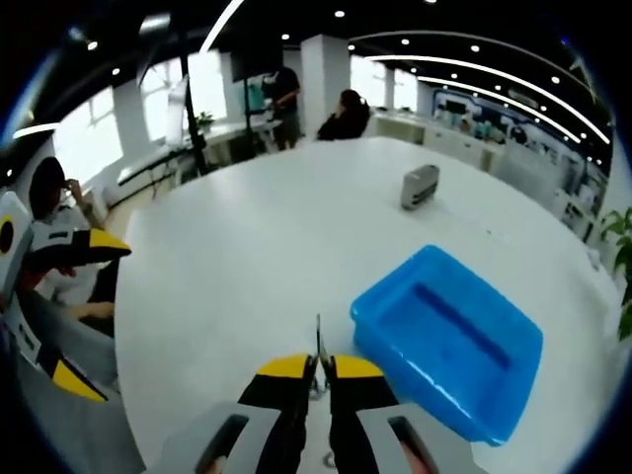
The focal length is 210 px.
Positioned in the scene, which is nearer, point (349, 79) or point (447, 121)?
point (349, 79)

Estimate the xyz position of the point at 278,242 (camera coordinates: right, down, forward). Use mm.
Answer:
(-57, -12, 294)

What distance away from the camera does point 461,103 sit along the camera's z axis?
9.909ft

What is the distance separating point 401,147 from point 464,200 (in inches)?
19.05

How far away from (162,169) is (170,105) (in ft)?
9.76

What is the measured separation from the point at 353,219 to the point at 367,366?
27.2cm

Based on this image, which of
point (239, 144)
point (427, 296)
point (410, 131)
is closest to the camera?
point (427, 296)

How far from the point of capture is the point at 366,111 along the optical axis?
1570 millimetres

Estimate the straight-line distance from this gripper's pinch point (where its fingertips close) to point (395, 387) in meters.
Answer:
0.08

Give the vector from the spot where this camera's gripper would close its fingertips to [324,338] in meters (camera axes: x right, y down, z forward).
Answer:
(0.001, 0.020, 0.059)

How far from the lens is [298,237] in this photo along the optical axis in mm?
303

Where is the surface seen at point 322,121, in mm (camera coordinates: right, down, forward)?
(61, -2420, 3396)

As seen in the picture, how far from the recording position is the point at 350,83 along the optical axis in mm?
3125

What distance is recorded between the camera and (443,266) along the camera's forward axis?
0.623ft

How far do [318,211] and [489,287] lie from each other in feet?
0.93

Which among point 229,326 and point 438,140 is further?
point 438,140

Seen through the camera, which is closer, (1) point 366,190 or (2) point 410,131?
(1) point 366,190

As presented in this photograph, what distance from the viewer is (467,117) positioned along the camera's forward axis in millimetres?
3143

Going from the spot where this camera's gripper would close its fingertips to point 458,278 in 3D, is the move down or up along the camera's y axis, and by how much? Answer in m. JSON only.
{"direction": "up", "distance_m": 0.033}

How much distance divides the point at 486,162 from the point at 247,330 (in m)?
2.86

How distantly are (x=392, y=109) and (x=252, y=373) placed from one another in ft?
20.20

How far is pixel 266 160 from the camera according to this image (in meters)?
0.62

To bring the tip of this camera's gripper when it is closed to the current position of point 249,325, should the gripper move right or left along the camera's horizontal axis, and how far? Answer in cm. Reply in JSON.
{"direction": "left", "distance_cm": 7.5}

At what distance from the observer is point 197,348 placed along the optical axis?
6.67 inches

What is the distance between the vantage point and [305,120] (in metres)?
3.63

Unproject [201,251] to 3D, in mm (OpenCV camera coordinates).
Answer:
(-179, 1, 284)

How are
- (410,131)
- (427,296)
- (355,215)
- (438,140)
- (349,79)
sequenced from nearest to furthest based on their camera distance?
(427,296), (355,215), (438,140), (410,131), (349,79)
